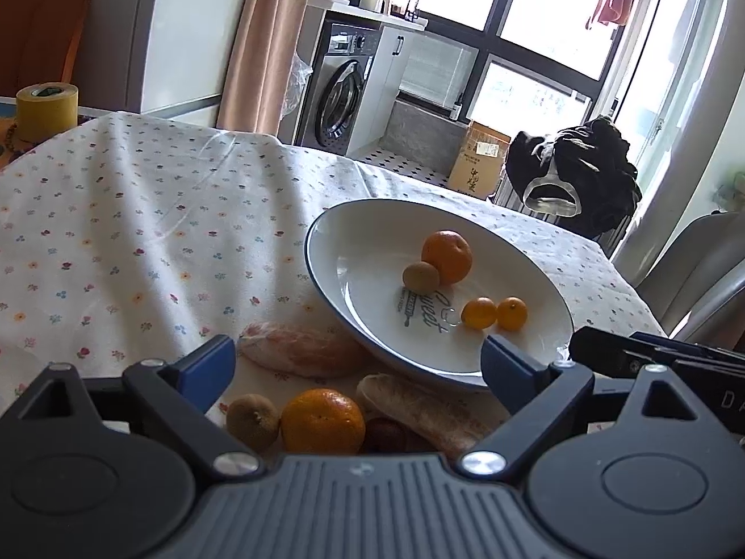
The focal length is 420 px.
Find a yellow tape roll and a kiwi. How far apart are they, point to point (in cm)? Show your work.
Yellow tape roll: pixel (47, 112), depth ≈ 35.3 cm
Kiwi: pixel (421, 276), depth ≈ 31.3 cm
Offset in the image plane ≈ 42.1 cm
Depth offset = 35.3 − 31.3 = 4.0 cm
Distance = √(offset in the image plane² + depth offset²) = √(42.1² + 4.0²) = 42.3 cm
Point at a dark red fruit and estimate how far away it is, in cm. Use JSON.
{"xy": [384, 435], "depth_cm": 18.9}
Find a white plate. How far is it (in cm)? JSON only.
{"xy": [364, 235], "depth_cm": 33.9}
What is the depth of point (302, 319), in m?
0.269
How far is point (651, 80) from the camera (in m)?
1.542
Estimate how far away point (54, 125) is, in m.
0.364
